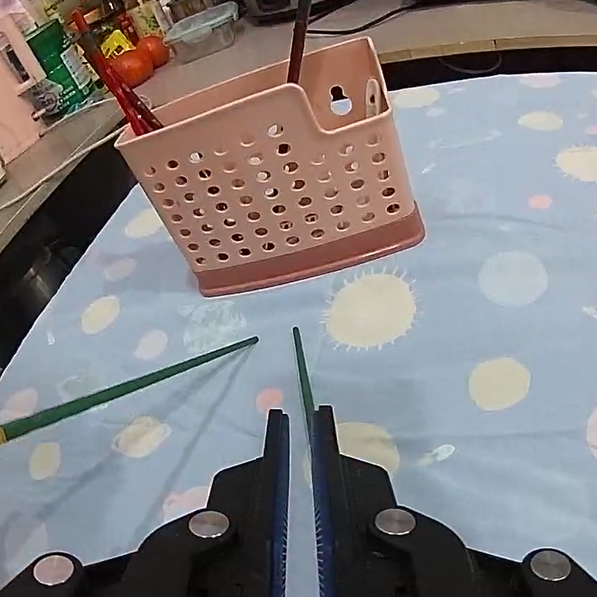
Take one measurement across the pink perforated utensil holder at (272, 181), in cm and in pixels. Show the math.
Real size ≈ 15.9 cm
Opposite edges: (239, 77), (302, 278)
Size in pixels = √((302 − 239)² + (278 − 77)²) = 211 px
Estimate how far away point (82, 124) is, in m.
0.740
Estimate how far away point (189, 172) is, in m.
0.327
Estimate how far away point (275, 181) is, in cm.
32.9
